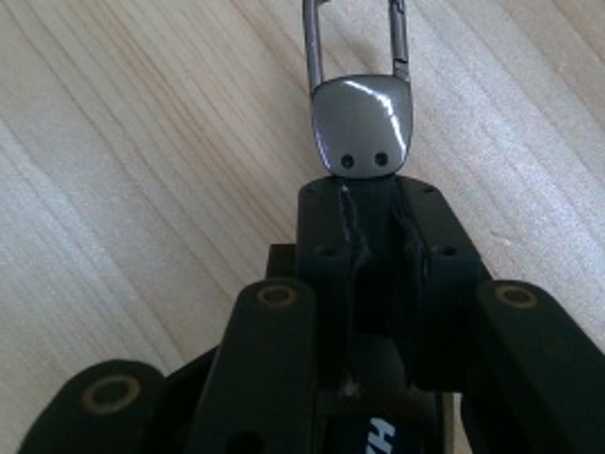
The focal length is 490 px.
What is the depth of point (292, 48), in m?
0.127
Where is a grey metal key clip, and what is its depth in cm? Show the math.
Position in the image: (360, 102)
Opposite edges: (310, 79), (407, 71)
Size in the image = √((407 − 310)² + (79 − 71)²) = 97 px
Physical size ≈ 1.7 cm
Depth = focal length × physical size ÷ size in the image = 490 × 1.7 ÷ 97 = 8.6 cm
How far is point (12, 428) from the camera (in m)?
0.130
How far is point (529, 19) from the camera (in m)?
0.125
